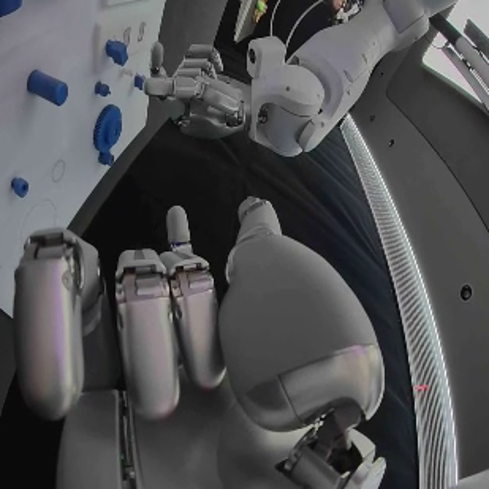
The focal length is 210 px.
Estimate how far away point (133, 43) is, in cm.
23.6
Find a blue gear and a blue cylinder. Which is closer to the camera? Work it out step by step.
Blue gear: at (108, 125), depth ≈ 25.4 cm
Blue cylinder: at (60, 94), depth ≈ 11.3 cm
Comparison: 11.3 < 25.4
Closer: blue cylinder
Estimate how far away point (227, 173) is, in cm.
100.8
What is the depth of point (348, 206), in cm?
151.9
